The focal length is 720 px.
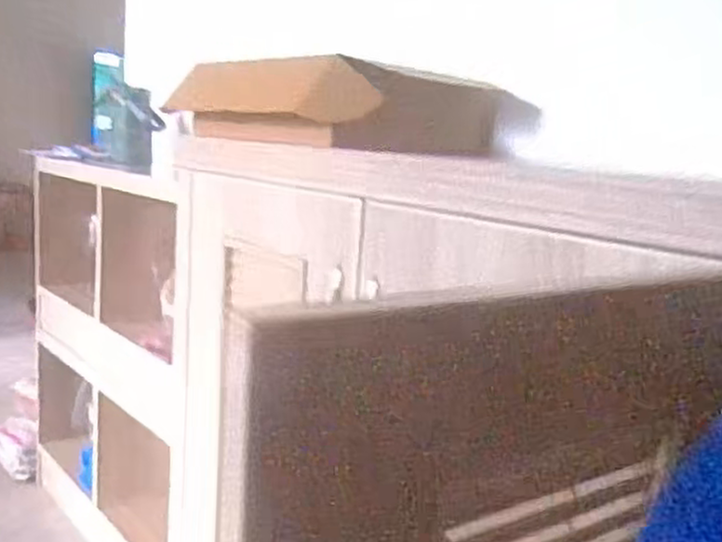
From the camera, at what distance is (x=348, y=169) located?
828mm

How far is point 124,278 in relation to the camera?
161.2 centimetres

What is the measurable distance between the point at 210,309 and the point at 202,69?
0.37 metres

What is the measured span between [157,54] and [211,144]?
1.17 m

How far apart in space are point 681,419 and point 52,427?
1.78 meters

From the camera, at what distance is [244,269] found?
105.9cm

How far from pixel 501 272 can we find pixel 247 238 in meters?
0.49

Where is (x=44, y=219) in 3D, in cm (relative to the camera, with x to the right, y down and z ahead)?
(-83.8, -13.7, 191.2)

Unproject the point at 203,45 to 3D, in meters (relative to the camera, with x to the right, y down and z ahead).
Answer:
(-0.451, -0.646, 2.068)

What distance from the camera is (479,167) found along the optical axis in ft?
2.24

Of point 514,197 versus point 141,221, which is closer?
point 514,197

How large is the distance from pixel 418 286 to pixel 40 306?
1483 mm

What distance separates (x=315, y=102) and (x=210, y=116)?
27.3 cm

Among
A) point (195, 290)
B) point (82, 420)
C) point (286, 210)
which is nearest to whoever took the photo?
point (286, 210)

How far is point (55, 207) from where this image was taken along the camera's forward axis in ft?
6.23

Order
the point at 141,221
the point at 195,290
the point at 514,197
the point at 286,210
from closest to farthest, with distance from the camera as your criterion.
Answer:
the point at 514,197 → the point at 286,210 → the point at 195,290 → the point at 141,221

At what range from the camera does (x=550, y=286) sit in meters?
0.63

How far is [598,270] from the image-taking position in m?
0.59

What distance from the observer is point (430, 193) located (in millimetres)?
735

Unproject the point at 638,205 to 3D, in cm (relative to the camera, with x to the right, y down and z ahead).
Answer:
(21.7, -5.1, 56.4)

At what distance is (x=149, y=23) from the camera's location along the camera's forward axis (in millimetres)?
2084

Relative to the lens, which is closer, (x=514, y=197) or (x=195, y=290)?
(x=514, y=197)

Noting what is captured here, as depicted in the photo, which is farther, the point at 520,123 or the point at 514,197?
the point at 520,123
